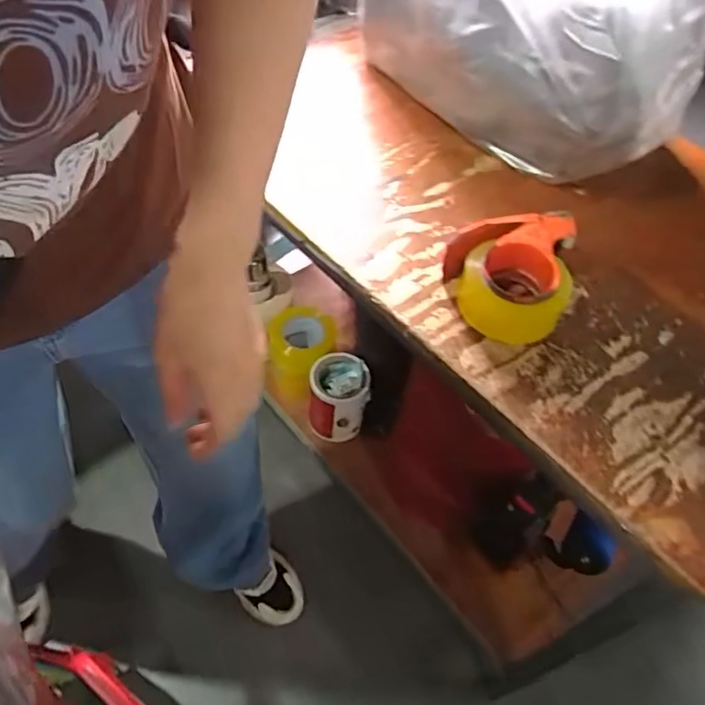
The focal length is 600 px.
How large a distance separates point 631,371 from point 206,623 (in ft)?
2.83

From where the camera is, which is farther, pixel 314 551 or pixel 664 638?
pixel 314 551

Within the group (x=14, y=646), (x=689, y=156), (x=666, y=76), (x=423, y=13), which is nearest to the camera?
(x=14, y=646)

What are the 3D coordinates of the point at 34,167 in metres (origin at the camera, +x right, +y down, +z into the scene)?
(-0.124, -0.072, 0.233)

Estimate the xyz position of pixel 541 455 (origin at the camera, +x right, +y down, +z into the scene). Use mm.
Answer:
(184, 100, 584)

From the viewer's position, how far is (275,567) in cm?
107.8

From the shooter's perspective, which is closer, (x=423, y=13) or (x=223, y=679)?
(x=423, y=13)

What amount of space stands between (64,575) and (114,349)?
723mm

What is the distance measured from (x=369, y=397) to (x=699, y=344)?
555 mm

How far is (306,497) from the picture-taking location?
3.902 ft

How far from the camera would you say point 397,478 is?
1063mm

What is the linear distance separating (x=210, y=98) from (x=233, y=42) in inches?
1.32

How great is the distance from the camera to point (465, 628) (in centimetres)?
100.0

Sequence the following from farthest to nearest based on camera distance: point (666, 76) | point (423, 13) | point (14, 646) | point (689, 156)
point (689, 156) > point (423, 13) > point (666, 76) > point (14, 646)

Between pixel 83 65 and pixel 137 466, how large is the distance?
38.77 inches

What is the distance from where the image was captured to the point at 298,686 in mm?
1047

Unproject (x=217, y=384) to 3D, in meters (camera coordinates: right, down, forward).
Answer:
(-0.086, 0.020, 0.383)

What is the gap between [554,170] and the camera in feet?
2.63

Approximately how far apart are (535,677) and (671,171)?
80.8cm

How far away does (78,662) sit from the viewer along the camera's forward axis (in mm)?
819

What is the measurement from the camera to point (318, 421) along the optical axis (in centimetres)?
113.1

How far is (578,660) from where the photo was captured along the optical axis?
0.97m
